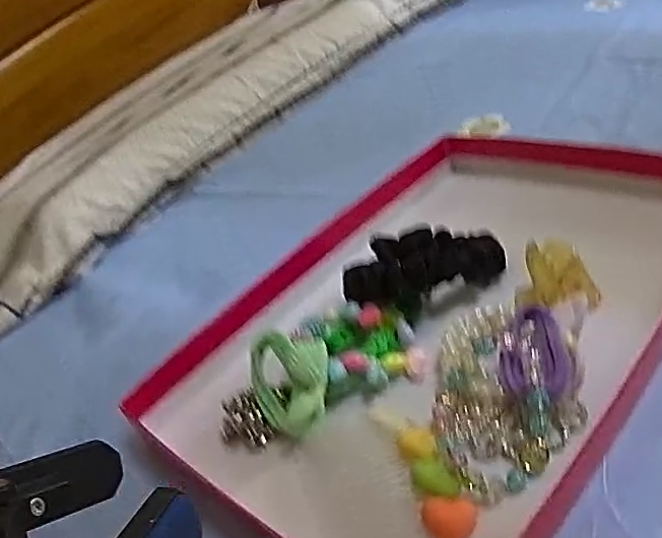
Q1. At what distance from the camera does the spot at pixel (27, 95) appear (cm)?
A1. 87.3 centimetres

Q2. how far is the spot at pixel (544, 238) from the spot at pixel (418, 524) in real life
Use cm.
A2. 18.7 centimetres

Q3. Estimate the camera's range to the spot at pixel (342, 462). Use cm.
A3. 25.6 centimetres

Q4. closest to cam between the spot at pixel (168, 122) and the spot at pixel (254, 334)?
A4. the spot at pixel (254, 334)

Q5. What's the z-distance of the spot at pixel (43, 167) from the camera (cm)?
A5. 77.5 centimetres

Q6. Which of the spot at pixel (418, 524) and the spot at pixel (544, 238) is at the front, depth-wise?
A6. the spot at pixel (418, 524)

